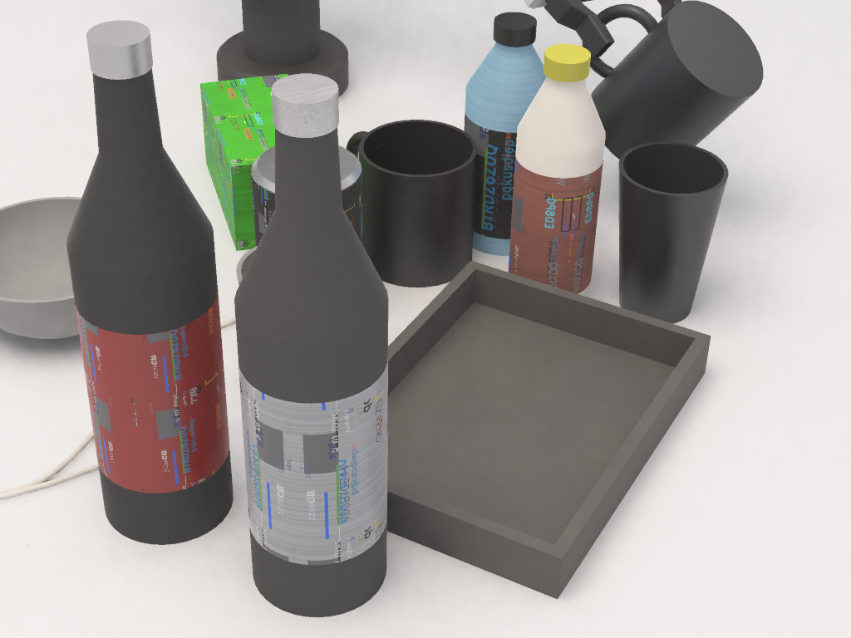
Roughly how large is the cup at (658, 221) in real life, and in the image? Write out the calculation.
Actual size ≈ 12.1 cm
Endpoints: (634, 311), (680, 143)
Size in pixels = √((680 - 634)² + (311 - 143)²) = 174 px
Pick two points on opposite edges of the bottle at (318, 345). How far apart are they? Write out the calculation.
Actual size ≈ 7.4 cm
Endpoints: (237, 345), (387, 345)
Size in pixels = 387 - 237 = 150 px
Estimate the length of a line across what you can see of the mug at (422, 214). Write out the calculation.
Actual size ≈ 12.4 cm
Endpoints: (406, 119), (435, 284)
Size in pixels = √((435 - 406)² + (284 - 119)²) = 168 px
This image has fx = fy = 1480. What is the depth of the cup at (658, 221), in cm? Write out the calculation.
Distance = focal length × actual size / size in pixels = 1480 × 12.1 / 174 = 102.9 cm
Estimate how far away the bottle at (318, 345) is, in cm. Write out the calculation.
Distance = focal length × actual size / size in pixels = 1480 × 7.4 / 150 = 73.0 cm
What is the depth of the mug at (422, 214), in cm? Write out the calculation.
Distance = focal length × actual size / size in pixels = 1480 × 12.4 / 168 = 109.2 cm
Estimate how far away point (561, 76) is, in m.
0.955
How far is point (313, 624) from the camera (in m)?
0.806
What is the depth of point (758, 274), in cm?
109.4
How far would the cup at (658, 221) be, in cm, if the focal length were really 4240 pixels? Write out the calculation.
Distance = focal length × actual size / size in pixels = 4240 × 12.1 / 174 = 294.9 cm
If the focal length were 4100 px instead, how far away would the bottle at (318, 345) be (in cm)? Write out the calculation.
Distance = focal length × actual size / size in pixels = 4100 × 7.4 / 150 = 202.3 cm
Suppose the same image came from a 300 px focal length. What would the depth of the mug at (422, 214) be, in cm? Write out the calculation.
Distance = focal length × actual size / size in pixels = 300 × 12.4 / 168 = 22.1 cm
